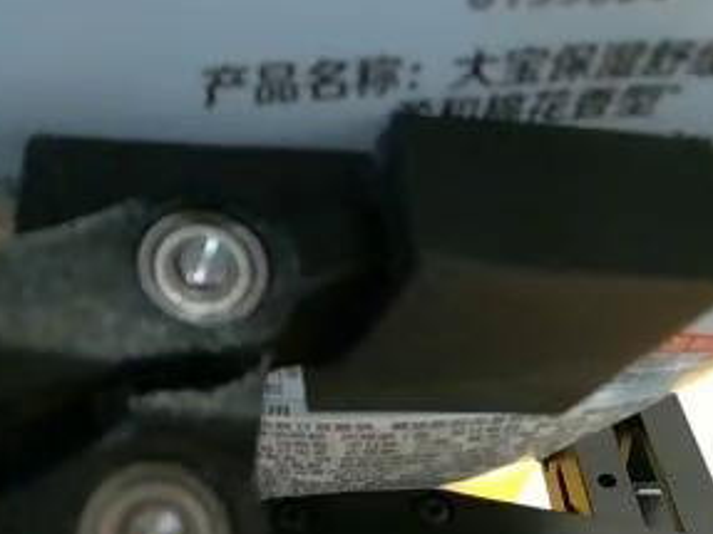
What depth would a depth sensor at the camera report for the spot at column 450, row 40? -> approx. 0.064 m
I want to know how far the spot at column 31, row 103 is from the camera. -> approx. 0.066 m
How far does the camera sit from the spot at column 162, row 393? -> approx. 0.067 m
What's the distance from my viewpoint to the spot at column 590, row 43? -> approx. 0.065 m
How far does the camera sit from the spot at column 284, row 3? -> approx. 0.060 m
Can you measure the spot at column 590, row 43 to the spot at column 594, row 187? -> approx. 0.011 m
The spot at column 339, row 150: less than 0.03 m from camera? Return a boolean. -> false
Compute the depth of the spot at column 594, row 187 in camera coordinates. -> approx. 0.071 m
